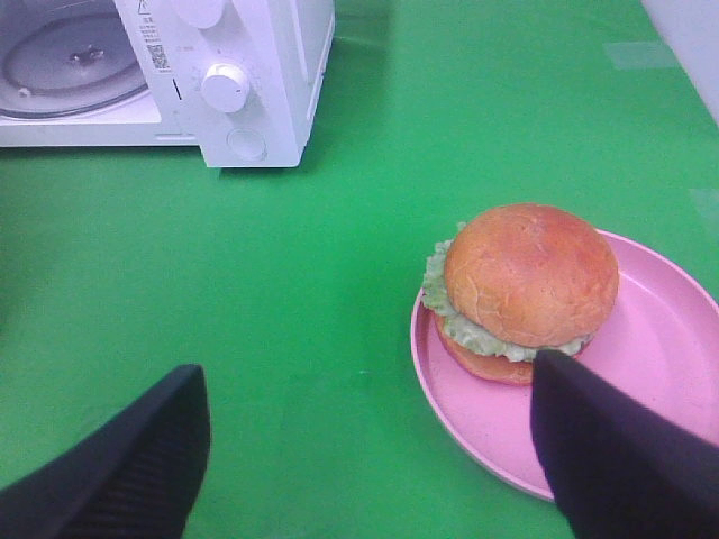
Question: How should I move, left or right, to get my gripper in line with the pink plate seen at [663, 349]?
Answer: Right

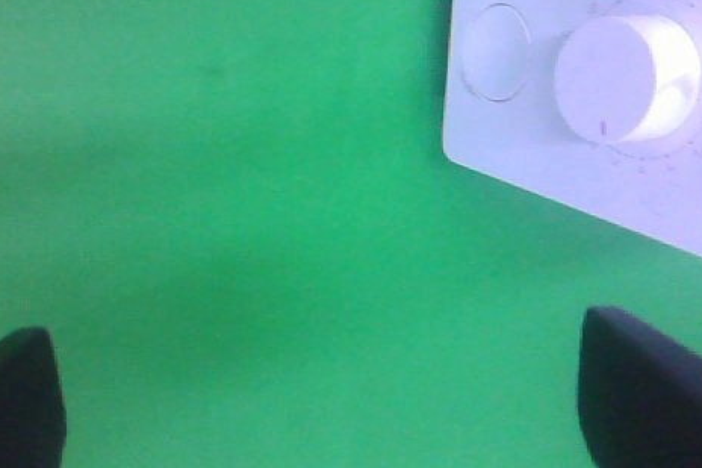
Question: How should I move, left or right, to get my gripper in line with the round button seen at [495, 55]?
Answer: Right

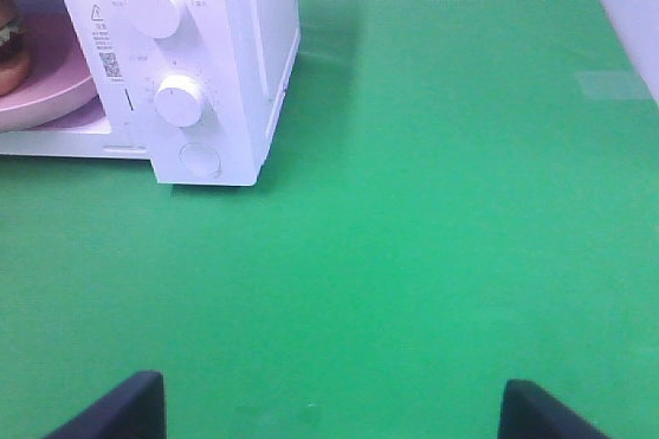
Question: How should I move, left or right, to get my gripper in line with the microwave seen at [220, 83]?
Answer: Left

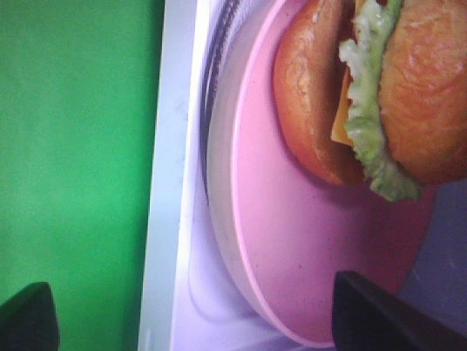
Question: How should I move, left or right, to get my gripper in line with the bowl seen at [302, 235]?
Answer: Right

